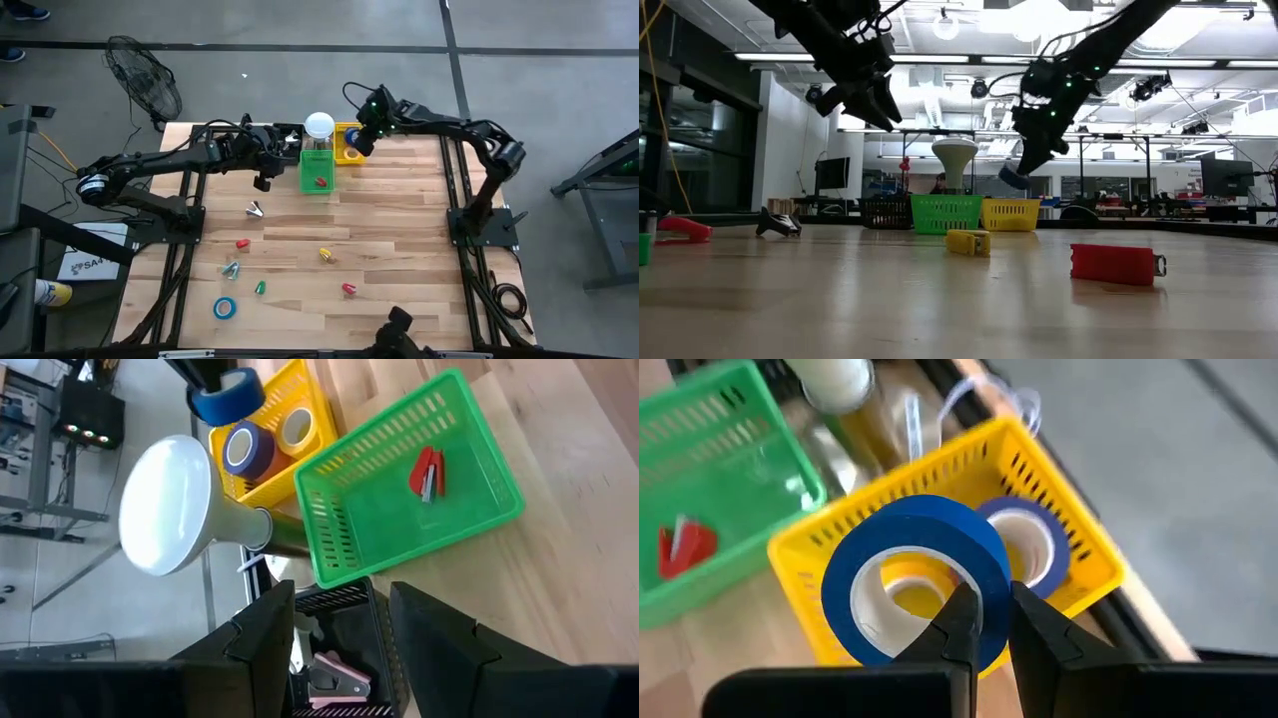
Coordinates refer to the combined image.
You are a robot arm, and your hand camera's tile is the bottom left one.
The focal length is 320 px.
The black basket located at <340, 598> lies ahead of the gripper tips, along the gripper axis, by 0.157 metres.
